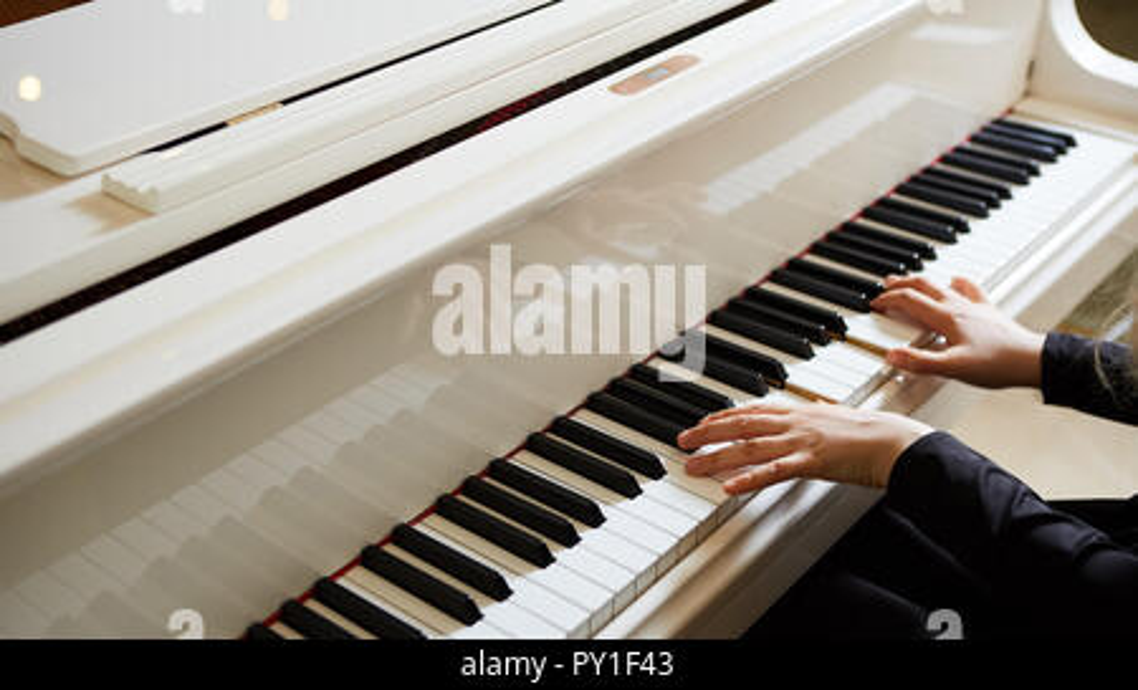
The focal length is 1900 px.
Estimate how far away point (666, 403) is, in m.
1.33
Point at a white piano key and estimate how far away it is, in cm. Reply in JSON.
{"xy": [514, 577], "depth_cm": 118.9}
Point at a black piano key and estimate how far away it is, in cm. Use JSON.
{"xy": [522, 511], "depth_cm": 122.9}
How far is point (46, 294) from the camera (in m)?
1.07
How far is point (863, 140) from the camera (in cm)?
155.1
